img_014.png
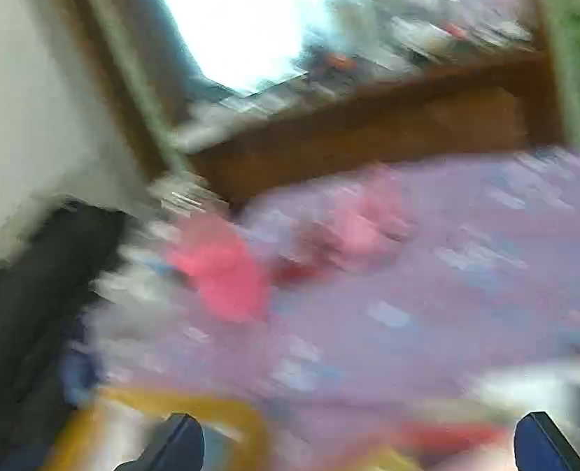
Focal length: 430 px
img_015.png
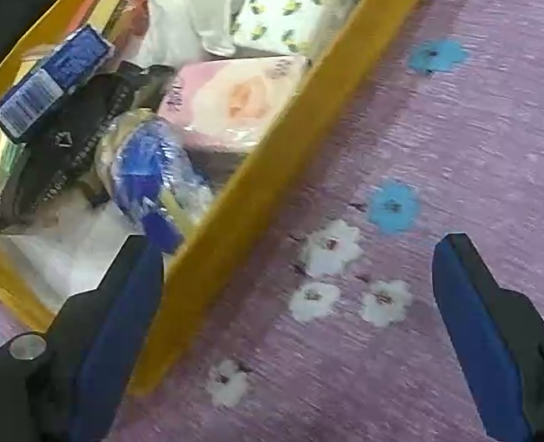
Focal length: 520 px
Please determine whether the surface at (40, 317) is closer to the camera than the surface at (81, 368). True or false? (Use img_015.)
False
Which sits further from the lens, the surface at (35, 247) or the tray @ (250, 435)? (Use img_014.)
The surface at (35, 247) is further away.
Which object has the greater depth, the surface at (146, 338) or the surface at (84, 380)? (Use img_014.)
The surface at (84, 380).
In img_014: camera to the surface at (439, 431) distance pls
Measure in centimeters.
Close to 23.6 cm.
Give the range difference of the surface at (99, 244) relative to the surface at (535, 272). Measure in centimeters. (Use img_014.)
The surface at (99, 244) is 103.2 cm farther back.
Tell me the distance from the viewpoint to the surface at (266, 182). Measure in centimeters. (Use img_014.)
About 142.1 cm.
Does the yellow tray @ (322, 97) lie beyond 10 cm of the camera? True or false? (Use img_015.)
True
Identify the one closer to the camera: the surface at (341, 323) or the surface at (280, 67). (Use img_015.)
That's the surface at (341, 323).
